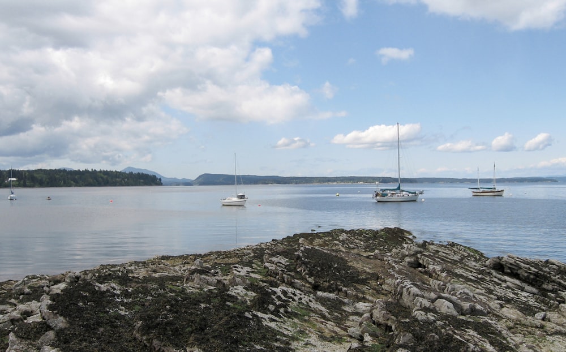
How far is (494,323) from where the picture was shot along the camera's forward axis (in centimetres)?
1180

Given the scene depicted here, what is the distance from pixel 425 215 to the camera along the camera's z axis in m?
72.8

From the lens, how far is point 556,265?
23.6 meters

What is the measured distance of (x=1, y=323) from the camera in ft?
29.5

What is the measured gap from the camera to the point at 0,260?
29281 millimetres

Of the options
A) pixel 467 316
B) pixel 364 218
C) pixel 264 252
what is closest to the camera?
pixel 467 316

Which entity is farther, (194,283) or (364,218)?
(364,218)

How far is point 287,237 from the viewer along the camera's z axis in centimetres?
3391

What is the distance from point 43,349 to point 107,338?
1.24 metres

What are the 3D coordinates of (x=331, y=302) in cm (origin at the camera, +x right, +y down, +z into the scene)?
(167, 432, 1302)

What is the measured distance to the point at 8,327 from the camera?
8.85 meters

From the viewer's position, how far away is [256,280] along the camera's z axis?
46.9 feet

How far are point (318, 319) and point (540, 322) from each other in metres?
7.89

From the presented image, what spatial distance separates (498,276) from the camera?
842 inches

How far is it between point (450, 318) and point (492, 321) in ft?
6.26

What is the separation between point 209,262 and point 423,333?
11.6 metres

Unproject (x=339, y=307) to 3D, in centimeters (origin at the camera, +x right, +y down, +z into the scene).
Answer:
(189, 438, 1270)

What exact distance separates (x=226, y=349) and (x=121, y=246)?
30.7m

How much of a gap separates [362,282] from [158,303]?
8.88m

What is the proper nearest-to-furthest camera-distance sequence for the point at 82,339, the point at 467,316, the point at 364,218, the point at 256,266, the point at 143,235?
the point at 82,339
the point at 467,316
the point at 256,266
the point at 143,235
the point at 364,218

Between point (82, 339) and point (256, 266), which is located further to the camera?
point (256, 266)

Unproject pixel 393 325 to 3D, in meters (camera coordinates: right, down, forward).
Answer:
(3.02, 4.08, 10.43)

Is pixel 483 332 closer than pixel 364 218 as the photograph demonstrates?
Yes
